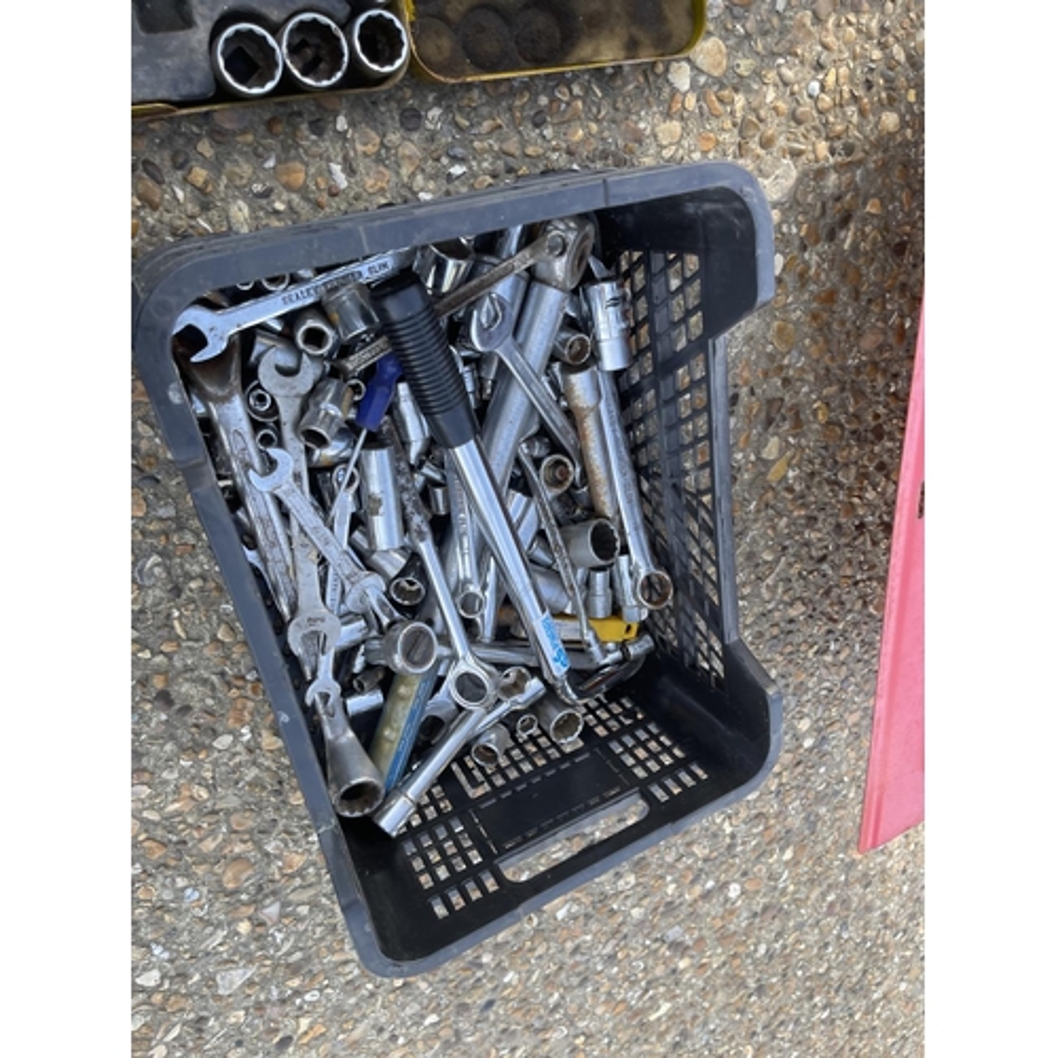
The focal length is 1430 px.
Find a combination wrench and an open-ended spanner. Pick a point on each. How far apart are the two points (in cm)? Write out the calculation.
Combination wrench: at (242, 462), depth ≈ 89.8 cm
Open-ended spanner: at (309, 612), depth ≈ 94.8 cm
Gap across the image ≈ 10.4 cm
Depth gap = 94.8 - 89.8 = 5.0 cm
Straight-line distance = sqrt(gap across the image^2 + depth gap^2) = sqrt(10.4^2 + 5.0^2) = 11.5 cm
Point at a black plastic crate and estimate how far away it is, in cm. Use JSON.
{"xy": [686, 506], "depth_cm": 99.2}
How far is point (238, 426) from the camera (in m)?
0.887
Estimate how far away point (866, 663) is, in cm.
127.2
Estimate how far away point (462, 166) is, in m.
0.966
